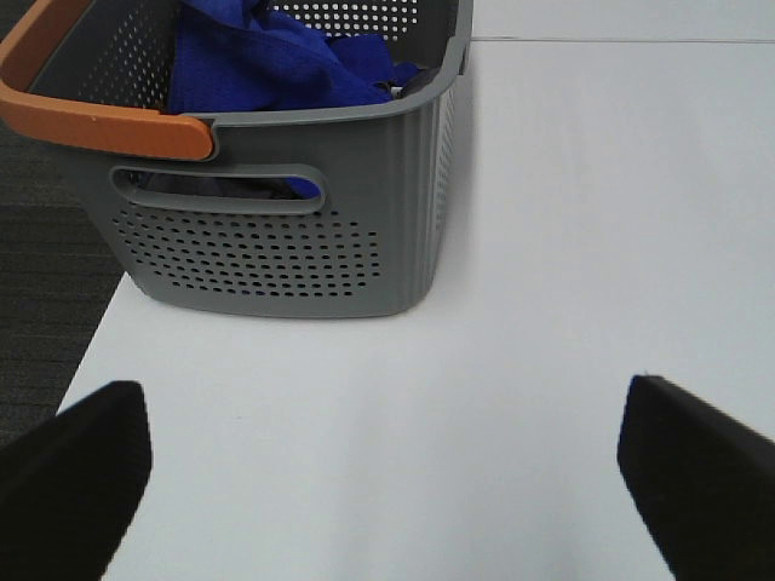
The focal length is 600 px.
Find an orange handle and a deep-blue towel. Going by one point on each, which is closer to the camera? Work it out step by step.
Orange handle: at (102, 120), depth ≈ 29.7 cm
Deep-blue towel: at (260, 62), depth ≈ 45.9 cm
Compare the depths: 29.7 < 45.9
Closer to the camera: orange handle
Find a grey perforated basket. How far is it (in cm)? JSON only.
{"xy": [277, 249], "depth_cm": 37.5}
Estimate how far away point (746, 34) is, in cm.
66.5
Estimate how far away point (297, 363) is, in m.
0.42
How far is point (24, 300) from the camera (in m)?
1.37
